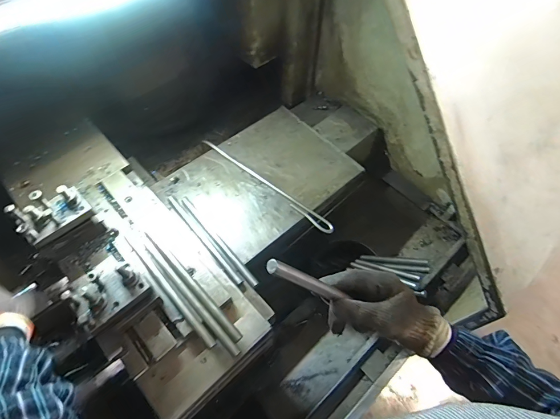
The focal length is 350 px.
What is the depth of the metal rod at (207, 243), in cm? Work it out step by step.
Edge pixels: (168, 197), (241, 284)
True span ≈ 22.8 cm
Span in the image = √((241 - 168)² + (284 - 197)²) = 114 px
Depth = focal length × true span / span in the image = 350 × 22.8 / 114 = 70.0 cm
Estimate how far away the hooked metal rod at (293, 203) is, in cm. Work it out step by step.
Edge pixels: (206, 139), (331, 233)
True span ≈ 35.3 cm
Span in the image = √((331 - 206)² + (233 - 139)²) = 156 px
Depth = focal length × true span / span in the image = 350 × 35.3 / 156 = 79.2 cm
